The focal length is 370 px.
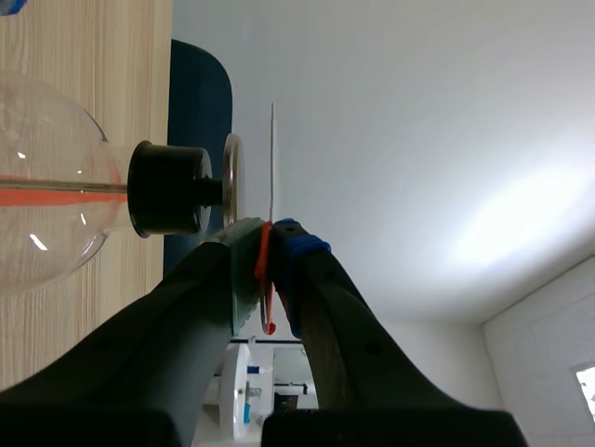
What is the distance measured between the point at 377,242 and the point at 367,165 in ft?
1.744

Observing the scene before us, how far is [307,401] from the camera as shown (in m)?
2.450

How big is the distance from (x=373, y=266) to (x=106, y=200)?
1871mm

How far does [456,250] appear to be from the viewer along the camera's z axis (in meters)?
1.775

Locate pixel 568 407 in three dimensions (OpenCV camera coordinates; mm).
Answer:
(1374, 963, 1856)

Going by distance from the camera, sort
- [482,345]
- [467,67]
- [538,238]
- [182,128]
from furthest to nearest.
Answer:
[482,345] > [538,238] > [467,67] > [182,128]

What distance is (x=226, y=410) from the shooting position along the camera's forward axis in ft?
6.766

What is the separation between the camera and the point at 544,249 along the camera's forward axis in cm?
174.1

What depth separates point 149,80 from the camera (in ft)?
1.461

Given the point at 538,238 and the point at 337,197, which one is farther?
the point at 538,238

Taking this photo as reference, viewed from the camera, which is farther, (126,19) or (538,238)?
(538,238)

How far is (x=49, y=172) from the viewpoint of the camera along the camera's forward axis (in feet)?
0.405

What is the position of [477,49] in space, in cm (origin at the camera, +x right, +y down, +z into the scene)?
(46.3, -45.5, 95.4)

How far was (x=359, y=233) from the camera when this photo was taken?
1.666 m

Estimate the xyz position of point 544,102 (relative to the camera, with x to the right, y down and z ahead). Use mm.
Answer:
(726, -356, 1080)

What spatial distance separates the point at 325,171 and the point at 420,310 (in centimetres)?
148.6

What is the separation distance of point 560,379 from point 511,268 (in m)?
0.654

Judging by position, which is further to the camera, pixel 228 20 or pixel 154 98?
pixel 228 20

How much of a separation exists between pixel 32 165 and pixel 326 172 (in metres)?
1.248

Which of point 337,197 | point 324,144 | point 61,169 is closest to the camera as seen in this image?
point 61,169

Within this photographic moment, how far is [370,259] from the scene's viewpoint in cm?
186.3

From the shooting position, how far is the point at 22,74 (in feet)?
0.769

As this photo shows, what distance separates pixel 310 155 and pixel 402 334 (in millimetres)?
1799
